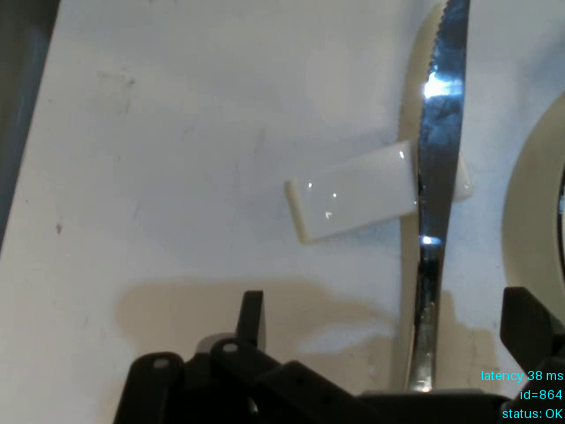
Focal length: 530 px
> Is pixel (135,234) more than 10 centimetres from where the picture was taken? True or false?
True
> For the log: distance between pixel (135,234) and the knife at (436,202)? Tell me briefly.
That's roughly 13.8 centimetres.
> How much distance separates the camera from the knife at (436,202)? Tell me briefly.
22.5 centimetres or so.
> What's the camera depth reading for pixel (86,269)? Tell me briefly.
The camera is 25.4 centimetres from pixel (86,269).
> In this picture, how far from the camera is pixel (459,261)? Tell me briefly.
Approximately 23.8 centimetres.
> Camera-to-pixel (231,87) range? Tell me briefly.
Roughly 25.5 centimetres.
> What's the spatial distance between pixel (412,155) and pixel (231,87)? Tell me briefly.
That's roughly 9.1 centimetres.
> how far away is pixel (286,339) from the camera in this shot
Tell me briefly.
It's about 24.2 centimetres away.
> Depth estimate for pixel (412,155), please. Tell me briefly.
That's 22.9 centimetres.
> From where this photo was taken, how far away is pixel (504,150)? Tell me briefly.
Close to 24.0 centimetres.
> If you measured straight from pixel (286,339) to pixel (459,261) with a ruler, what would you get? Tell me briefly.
They're about 8.5 centimetres apart.
